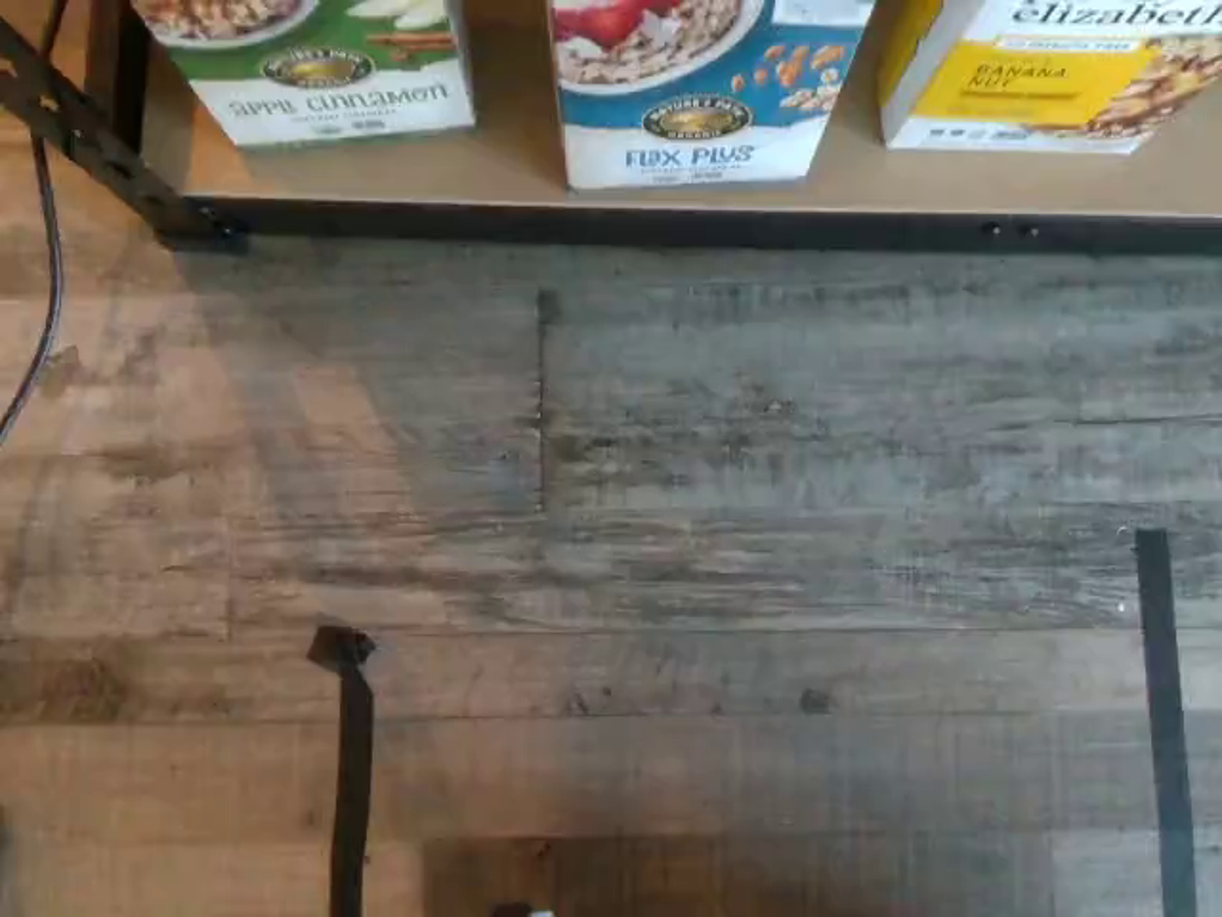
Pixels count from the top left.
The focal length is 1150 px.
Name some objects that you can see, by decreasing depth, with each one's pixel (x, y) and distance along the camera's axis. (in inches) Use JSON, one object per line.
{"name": "black tape strip", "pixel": [342, 650], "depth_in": 25.9}
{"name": "black tape strip", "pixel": [1171, 767], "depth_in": 25.7}
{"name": "shelf with black frame", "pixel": [501, 178], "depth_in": 23.8}
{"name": "green and white oatmeal box", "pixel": [266, 71], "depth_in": 20.4}
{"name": "yellow and white cereal box", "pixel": [1018, 75], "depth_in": 20.3}
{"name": "blue and white oatmeal box", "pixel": [653, 92], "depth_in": 19.6}

